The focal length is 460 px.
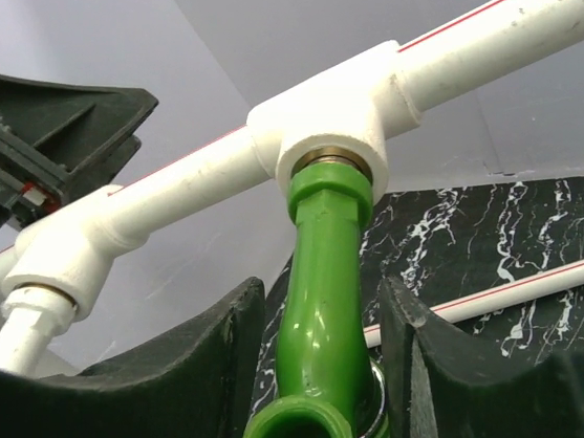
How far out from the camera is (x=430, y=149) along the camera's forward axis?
696mm

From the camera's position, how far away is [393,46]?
0.162 metres

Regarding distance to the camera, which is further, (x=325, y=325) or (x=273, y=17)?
(x=273, y=17)

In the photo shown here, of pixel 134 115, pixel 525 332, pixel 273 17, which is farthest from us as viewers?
pixel 273 17

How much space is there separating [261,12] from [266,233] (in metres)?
0.376

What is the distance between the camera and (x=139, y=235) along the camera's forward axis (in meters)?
0.224

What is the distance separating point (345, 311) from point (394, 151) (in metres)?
0.658

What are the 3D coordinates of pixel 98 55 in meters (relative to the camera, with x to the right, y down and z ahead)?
(-0.262, -0.224, 0.659)

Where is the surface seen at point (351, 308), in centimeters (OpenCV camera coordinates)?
(1.5, 2.2, 11.2)

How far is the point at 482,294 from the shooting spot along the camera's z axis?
1.644 feet

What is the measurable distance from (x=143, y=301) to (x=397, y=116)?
60.7cm

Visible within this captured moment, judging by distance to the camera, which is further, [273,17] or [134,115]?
[273,17]

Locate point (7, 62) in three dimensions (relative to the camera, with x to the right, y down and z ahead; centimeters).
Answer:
(-33.6, -18.6, 58.6)

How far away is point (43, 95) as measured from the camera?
261 mm

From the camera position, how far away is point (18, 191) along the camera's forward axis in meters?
0.252

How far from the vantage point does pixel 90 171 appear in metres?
0.264

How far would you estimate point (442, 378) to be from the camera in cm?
6.1

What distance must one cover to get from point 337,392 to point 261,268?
74.8 cm

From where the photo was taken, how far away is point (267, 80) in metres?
0.767

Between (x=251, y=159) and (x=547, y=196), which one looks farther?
(x=547, y=196)

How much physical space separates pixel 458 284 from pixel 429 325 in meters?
0.506

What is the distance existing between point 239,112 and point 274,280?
0.304m

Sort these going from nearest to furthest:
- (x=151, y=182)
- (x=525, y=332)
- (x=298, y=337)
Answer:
1. (x=298, y=337)
2. (x=151, y=182)
3. (x=525, y=332)
